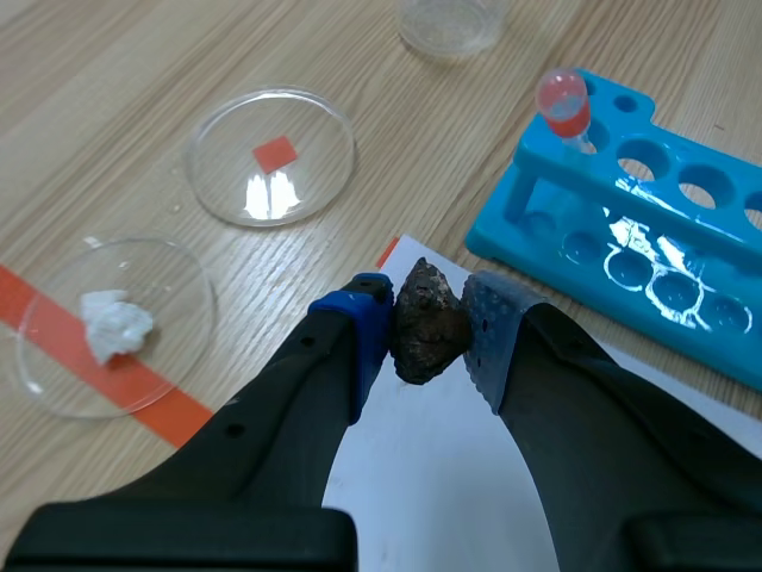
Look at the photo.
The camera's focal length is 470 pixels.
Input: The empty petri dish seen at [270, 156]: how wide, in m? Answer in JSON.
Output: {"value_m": 0.093}
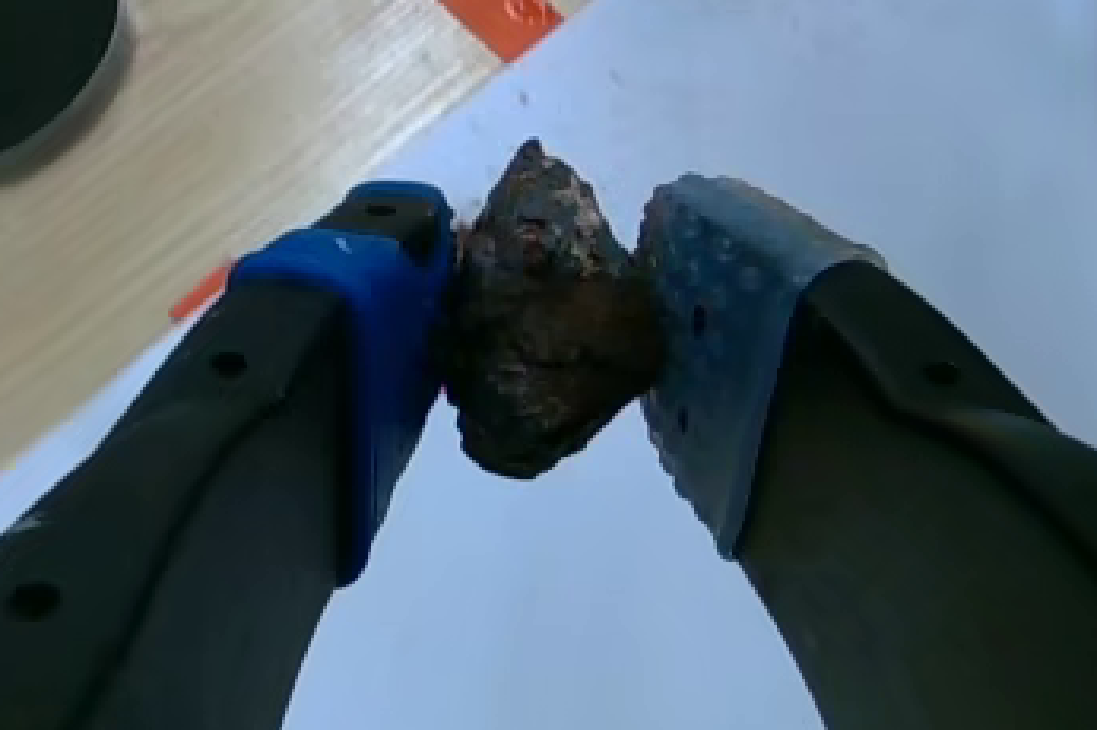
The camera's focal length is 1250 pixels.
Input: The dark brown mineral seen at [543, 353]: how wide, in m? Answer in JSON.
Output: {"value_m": 0.025}
